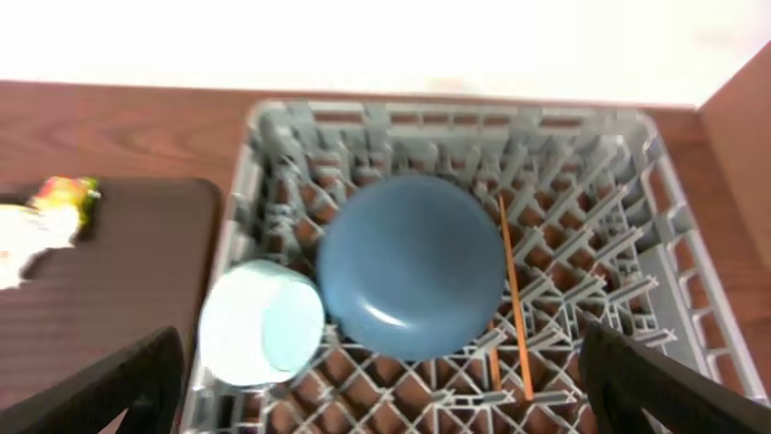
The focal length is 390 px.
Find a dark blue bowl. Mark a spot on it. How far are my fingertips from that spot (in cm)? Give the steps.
Where the fingertips would meet: at (380, 358), depth ≈ 9.5 cm
Dark blue bowl: at (411, 265), depth ≈ 37.3 cm
Forward = object depth - fingertip depth = 37.3 - 9.5 = 27.8 cm
Right of the fingertips ≈ 2.8 cm
Down from the fingertips ≈ 1.3 cm
Distance = sqrt(forward^2 + right^2 + down^2) = sqrt(27.8^2 + 2.8^2 + 1.3^2) = 28.0 cm
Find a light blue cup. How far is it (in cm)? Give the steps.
Location: (260, 327)
Edges: (200, 323), (323, 323)
Size in the image = 323 - 200 = 123 px
Physical size ≈ 11.2 cm
Depth = focal length * physical size / size in the image = 390 * 11.2 / 123 = 35.5 cm
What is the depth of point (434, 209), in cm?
39.5
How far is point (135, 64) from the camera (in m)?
0.579
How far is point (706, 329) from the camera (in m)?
0.389
